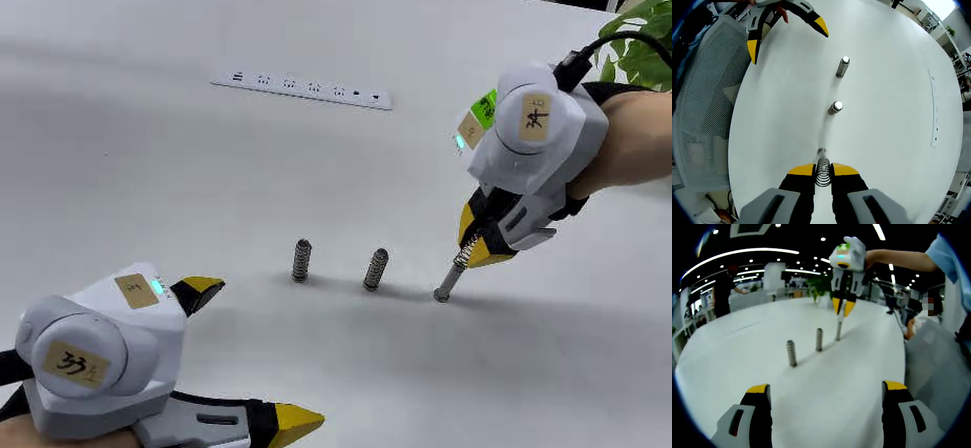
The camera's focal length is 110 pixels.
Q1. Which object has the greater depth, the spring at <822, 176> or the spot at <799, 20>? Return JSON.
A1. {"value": "spot at <799, 20>"}

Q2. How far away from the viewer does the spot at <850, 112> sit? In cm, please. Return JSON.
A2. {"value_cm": 20.8}

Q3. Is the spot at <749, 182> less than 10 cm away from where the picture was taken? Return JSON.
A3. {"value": false}

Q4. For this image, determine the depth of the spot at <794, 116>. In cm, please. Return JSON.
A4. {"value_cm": 20.3}

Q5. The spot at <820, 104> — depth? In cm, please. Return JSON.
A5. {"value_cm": 20.8}

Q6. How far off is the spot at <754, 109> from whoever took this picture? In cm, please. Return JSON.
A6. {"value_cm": 20.0}

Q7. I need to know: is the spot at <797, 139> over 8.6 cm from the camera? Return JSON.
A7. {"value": true}

